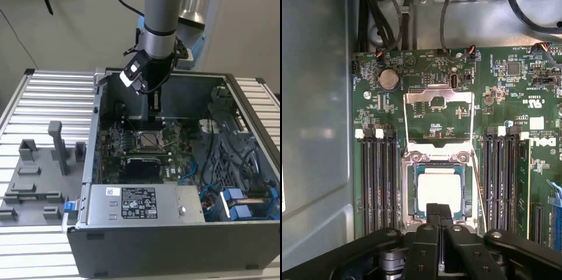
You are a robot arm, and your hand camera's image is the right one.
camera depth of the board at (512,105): 8.8 in
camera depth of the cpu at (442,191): 8.9 in
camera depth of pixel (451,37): 9.5 in
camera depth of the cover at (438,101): 9.1 in
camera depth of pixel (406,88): 9.2 in
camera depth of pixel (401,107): 9.2 in
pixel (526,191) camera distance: 7.9 in
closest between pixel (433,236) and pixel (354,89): Pixel (433,236)
